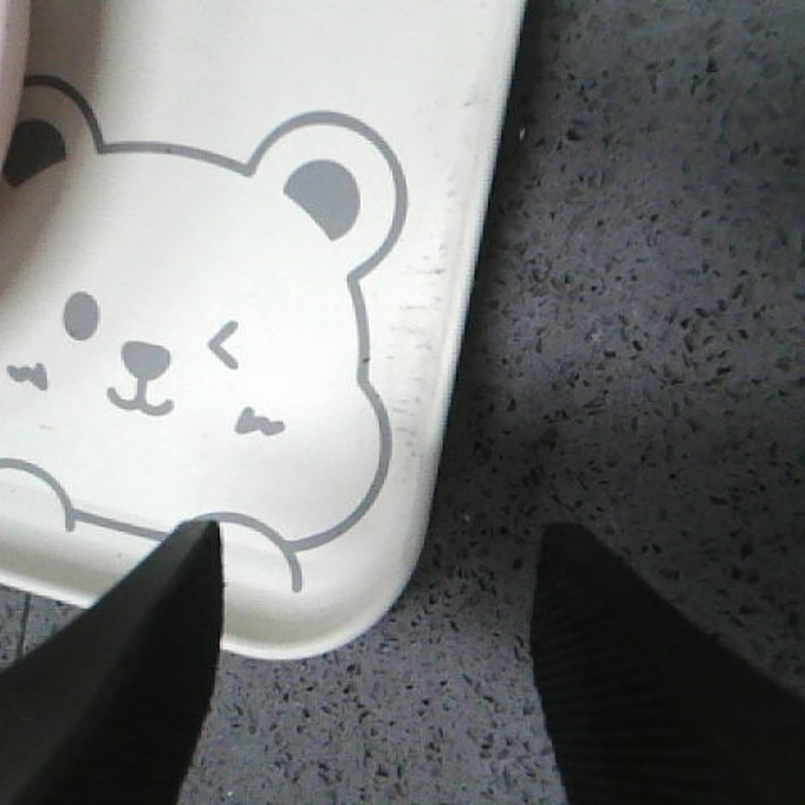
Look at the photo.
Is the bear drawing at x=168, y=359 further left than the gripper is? Yes
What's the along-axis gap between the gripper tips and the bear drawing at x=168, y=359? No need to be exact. 7 cm
